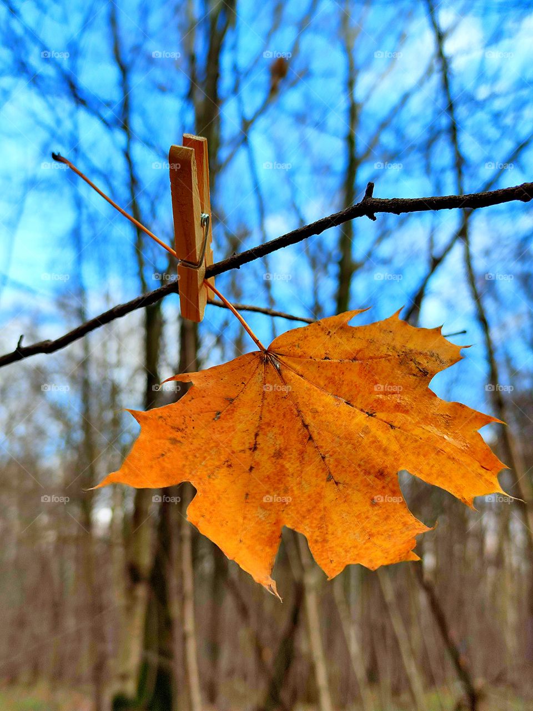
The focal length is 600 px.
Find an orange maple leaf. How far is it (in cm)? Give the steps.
Position in the image: (315, 444)
Edges: (102, 481), (494, 419)
Size in pixels = √((494 − 102)² + (481 − 419)²) = 397 px
Actual size ≈ 15.0 cm
Depth = focal length × actual size / size in pixels = 600 × 15.0 / 397 = 22.7 cm
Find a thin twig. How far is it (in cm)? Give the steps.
Position in the image: (263, 310)
Edges: (207, 301), (314, 320)
Size in pixels = √((314 − 207)² + (320 − 301)²) = 109 px
Actual size ≈ 4.6 cm
Depth = focal length × actual size / size in pixels = 600 × 4.6 / 109 = 25.3 cm
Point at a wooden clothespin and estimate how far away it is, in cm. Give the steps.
Position in the image: (191, 222)
Edges: (190, 134), (194, 320)
Size in pixels = √((194 − 190)² + (320 − 134)²) = 186 px
Actual size ≈ 6.7 cm
Depth = focal length × actual size / size in pixels = 600 × 6.7 / 186 = 21.6 cm
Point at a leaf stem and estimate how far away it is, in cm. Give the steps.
Position in the image: (237, 315)
Edges: (206, 279), (266, 351)
Size in pixels = √((266 − 206)² + (351 − 279)²) = 94 px
Actual size ≈ 3.5 cm
Depth = focal length × actual size / size in pixels = 600 × 3.5 / 94 = 22.3 cm
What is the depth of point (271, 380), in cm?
24.5
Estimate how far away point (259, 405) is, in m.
0.238
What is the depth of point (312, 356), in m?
0.242
